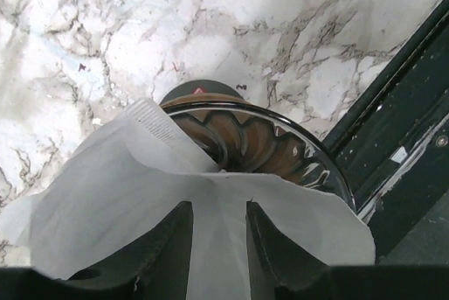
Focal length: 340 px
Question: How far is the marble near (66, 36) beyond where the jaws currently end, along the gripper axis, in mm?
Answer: 180 mm in the pointing direction.

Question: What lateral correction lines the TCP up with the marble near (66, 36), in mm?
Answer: My estimate is 132 mm left.

